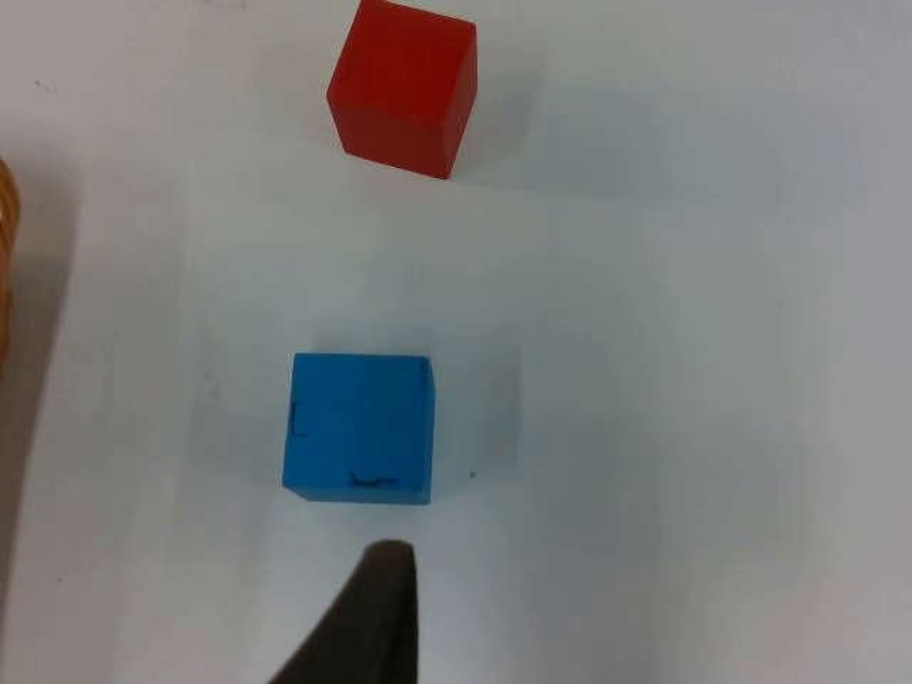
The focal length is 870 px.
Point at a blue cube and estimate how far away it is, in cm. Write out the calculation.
Location: (359, 426)
Edge pixels: (356, 502), (362, 356)
Size in pixels = √((362 − 356)² + (502 − 356)²) = 146 px
Real size ≈ 5.6 cm
Depth = focal length × real size / size in pixels = 870 × 5.6 / 146 = 33.4 cm
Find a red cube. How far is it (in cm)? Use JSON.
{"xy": [405, 86], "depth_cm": 34.5}
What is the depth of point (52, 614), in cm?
33.9
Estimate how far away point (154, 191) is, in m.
0.389
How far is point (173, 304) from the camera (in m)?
0.374
